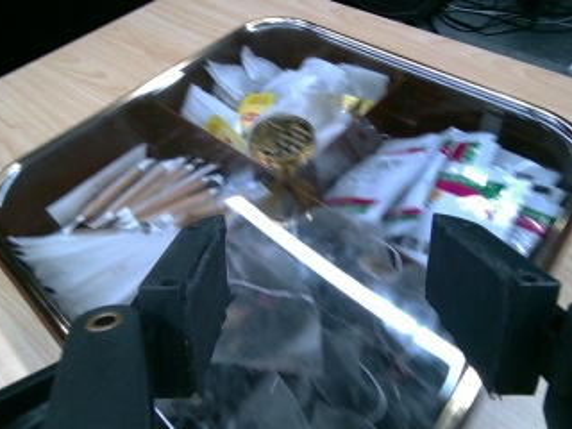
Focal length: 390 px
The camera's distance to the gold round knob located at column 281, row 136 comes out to 188 mm.
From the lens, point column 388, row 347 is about 161 mm away.
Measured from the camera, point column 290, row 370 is 153 mm away.
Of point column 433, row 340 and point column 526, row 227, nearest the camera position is point column 433, row 340.
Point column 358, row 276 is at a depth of 173 mm.
